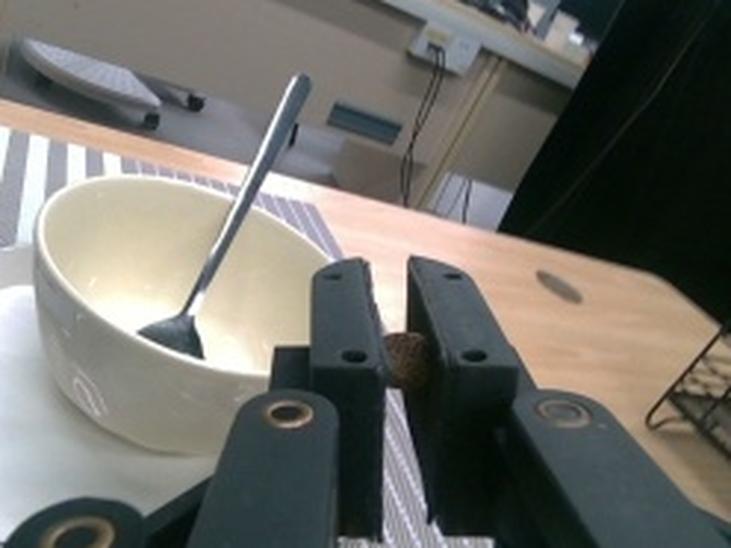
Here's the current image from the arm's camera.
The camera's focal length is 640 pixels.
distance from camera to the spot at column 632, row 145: 1.61 m
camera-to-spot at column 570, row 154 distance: 1.63 m
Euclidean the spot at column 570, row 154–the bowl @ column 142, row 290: 1.52 m
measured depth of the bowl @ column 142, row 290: 0.28 m
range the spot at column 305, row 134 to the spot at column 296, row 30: 1.08 m
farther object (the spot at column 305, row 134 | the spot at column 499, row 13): the spot at column 305, row 134
